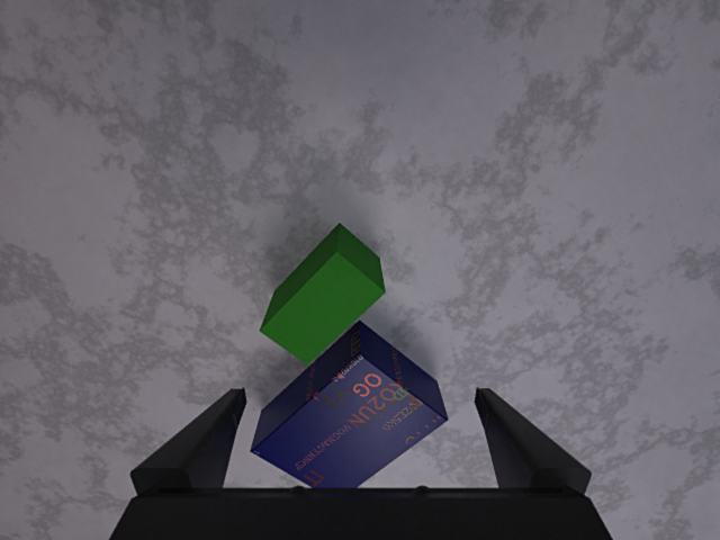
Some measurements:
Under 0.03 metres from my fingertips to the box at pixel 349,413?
no

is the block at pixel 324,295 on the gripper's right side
no

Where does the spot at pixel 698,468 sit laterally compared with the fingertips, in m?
Roughly 0.257 metres to the right for the spot at pixel 698,468.

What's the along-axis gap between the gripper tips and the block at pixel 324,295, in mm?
The block at pixel 324,295 is 32 millimetres ahead.

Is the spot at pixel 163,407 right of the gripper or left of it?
I'd say left.

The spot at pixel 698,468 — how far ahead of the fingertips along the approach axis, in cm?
Estimated 7.8 centimetres.

